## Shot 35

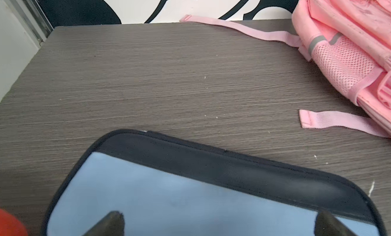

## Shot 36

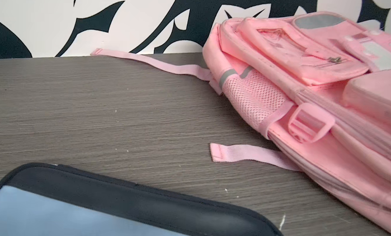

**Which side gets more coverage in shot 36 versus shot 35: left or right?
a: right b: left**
a

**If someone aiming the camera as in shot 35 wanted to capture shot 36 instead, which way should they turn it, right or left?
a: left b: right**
b

